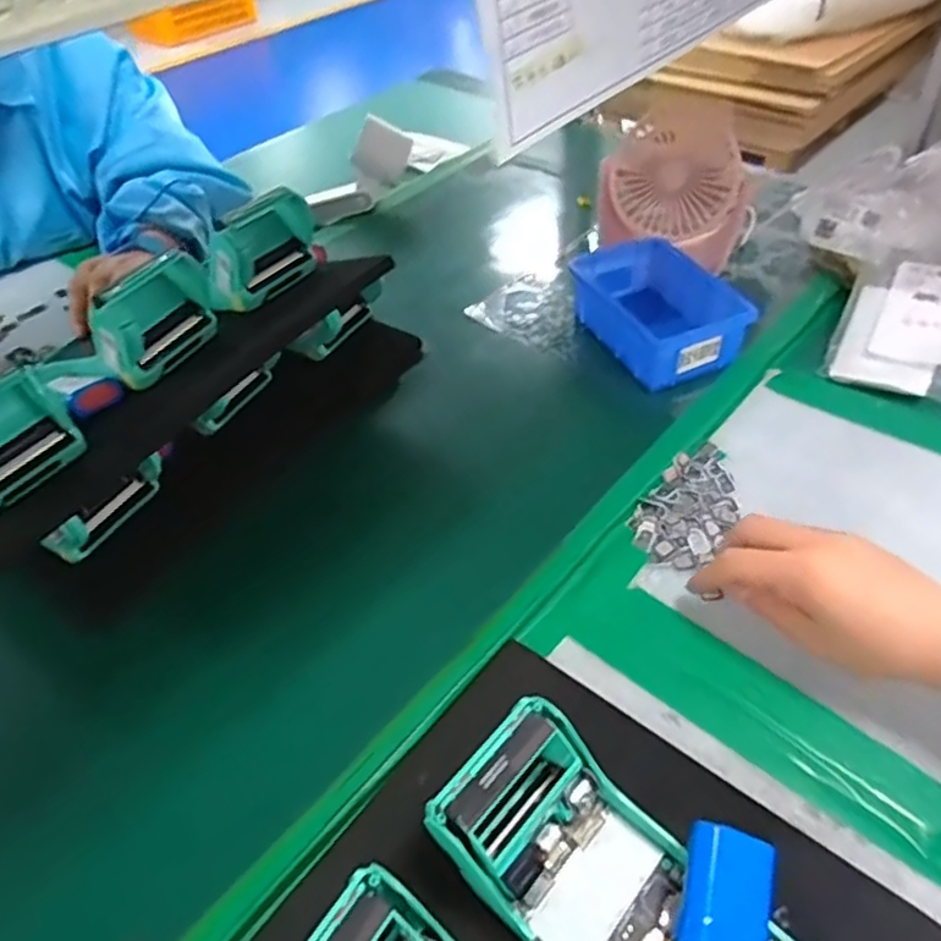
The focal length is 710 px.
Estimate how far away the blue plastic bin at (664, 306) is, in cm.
60.7
